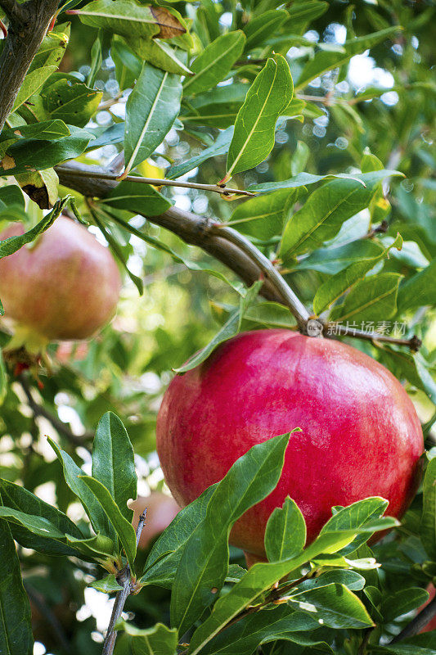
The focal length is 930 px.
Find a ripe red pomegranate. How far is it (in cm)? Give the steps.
Position in the image: (277, 404)
Edges: (159, 413), (422, 440)
Size in pixels = √((422 − 159)² + (440 − 413)²) = 264 px
Physical size ≈ 9.6 cm
Depth = focal length × physical size / size in pixels = 930 × 9.6 / 264 = 33.8 cm
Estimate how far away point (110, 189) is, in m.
0.382
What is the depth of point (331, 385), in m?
0.334
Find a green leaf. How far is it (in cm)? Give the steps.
Position in the image: (218, 528)
Edges: (172, 623), (281, 435)
Size in pixels = √((281 − 172)² + (623 − 435)²) = 217 px
Physical size ≈ 6.8 cm
Depth = focal length × physical size / size in pixels = 930 × 6.8 / 217 = 29.1 cm
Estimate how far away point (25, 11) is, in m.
0.295
